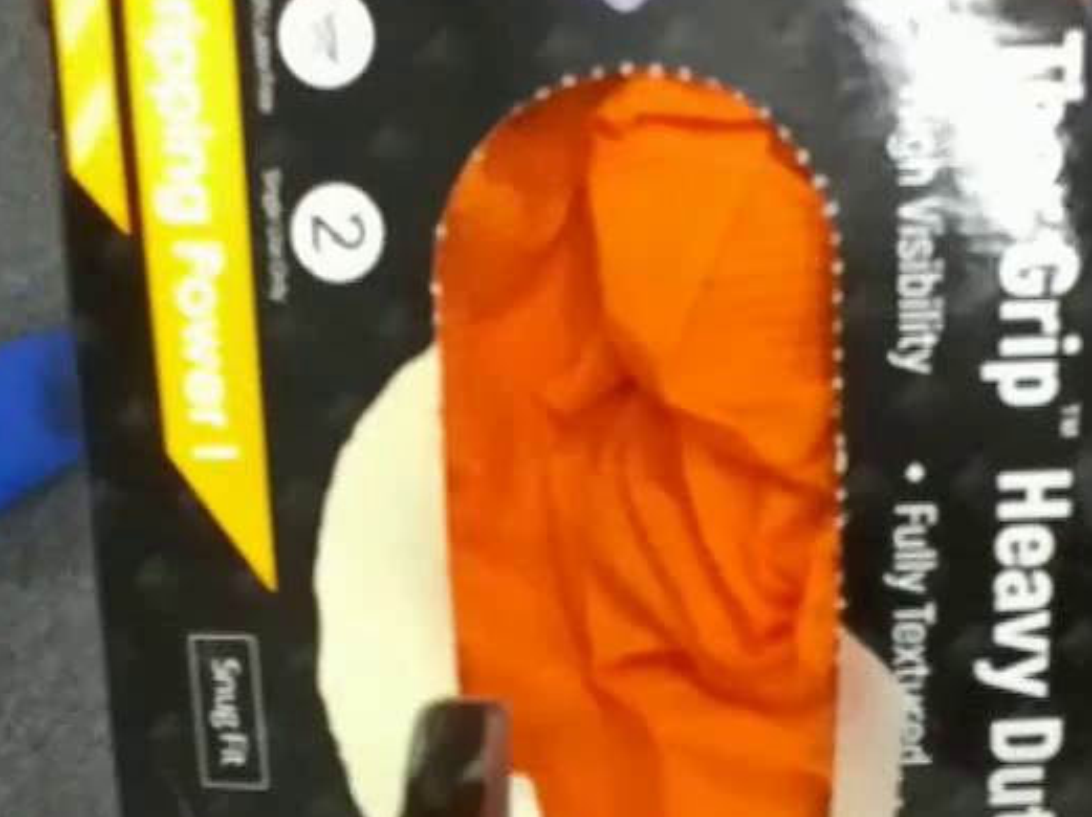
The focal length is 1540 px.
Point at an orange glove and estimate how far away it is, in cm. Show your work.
Pixel: (634, 271)
Edge pixels: (446, 499), (836, 492)
Apparent size = sqrt((836 - 446)^2 + (499 - 492)^2) = 390 px
Actual size ≈ 4.4 cm
Distance = focal length * actual size / apparent size = 1540 * 4.4 / 390 = 17.4 cm
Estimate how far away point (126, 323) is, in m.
0.18
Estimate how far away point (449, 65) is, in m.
0.17
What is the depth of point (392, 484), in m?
0.18
